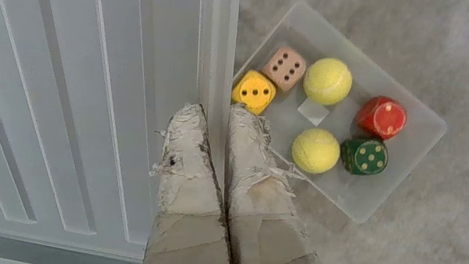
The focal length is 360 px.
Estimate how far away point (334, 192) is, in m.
0.539
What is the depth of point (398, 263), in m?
0.550
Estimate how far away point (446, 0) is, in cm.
52.0
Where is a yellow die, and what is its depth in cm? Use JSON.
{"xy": [255, 90], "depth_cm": 48.9}
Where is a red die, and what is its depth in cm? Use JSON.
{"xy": [380, 118], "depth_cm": 48.4}
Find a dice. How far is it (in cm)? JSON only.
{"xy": [284, 69], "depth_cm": 48.4}
